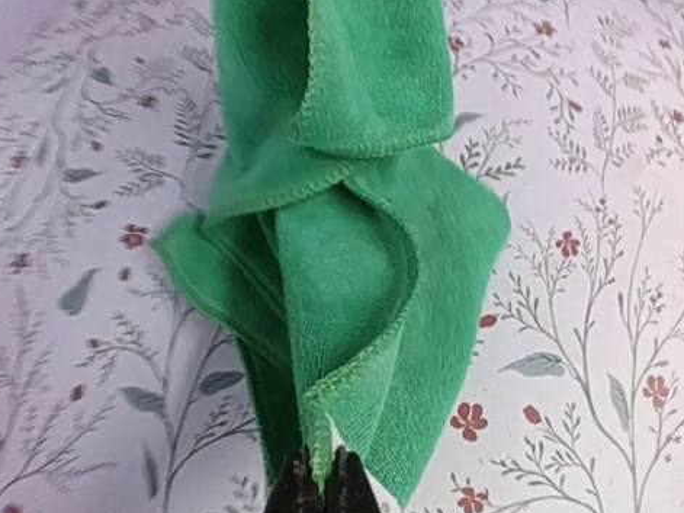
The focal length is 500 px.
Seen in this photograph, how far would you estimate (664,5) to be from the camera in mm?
331

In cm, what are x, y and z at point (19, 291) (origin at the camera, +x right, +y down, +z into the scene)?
(-19.1, 2.4, 25.1)

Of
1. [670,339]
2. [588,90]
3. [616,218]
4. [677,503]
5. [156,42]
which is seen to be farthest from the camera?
[156,42]

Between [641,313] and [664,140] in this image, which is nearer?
[641,313]

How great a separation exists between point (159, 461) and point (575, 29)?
1.267 feet

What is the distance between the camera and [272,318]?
22.4cm

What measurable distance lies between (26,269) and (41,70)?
0.197 metres

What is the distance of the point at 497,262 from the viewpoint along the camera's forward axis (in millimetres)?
239

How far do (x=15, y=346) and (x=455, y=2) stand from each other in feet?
1.248

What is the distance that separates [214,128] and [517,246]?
19.2 cm

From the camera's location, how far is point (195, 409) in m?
0.218

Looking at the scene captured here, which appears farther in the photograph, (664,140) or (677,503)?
(664,140)

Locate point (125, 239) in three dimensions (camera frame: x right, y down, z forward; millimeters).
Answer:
(-122, -9, 262)

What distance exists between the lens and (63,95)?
1.068 feet

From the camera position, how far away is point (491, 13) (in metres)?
0.328

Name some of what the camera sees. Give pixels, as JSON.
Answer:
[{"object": "green towel", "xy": [340, 170]}]

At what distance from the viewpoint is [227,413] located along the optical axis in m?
0.217

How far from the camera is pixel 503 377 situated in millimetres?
215
